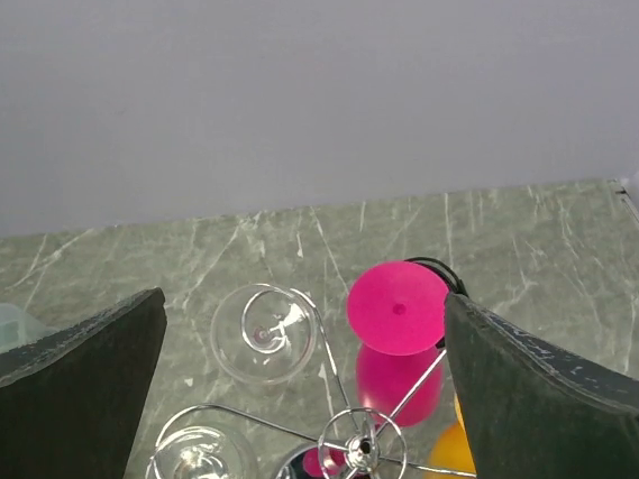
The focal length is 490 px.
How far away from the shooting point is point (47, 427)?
0.087m

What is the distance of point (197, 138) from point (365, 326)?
43.2 centimetres

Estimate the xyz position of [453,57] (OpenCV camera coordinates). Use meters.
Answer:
(0.175, -0.238, 0.634)

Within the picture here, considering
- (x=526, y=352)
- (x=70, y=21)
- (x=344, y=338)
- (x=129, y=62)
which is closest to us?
(x=526, y=352)

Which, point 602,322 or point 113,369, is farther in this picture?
point 602,322

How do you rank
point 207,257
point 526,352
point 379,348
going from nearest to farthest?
point 526,352 → point 379,348 → point 207,257

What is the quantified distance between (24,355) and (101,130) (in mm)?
606

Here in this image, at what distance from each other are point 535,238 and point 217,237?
53.0cm

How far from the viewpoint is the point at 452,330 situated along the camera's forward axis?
5.42 inches

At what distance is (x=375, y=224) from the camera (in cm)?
80.9

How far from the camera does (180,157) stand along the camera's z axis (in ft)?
2.264

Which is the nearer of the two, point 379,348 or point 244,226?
point 379,348

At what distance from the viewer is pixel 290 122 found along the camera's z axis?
67.6 centimetres

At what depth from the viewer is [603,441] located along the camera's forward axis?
0.210 ft

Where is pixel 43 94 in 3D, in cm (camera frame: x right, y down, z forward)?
(-32.9, -17.2, 57.6)

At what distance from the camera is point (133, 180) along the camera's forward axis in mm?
708

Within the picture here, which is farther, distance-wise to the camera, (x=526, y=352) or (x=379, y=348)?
(x=379, y=348)

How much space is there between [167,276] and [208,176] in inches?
6.35

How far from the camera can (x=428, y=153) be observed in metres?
0.774

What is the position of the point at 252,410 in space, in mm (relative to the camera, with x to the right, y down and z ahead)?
(-88, 222, 627)

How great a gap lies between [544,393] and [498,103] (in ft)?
2.322

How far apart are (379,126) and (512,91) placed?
0.198 meters

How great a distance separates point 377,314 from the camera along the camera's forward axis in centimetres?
34.9
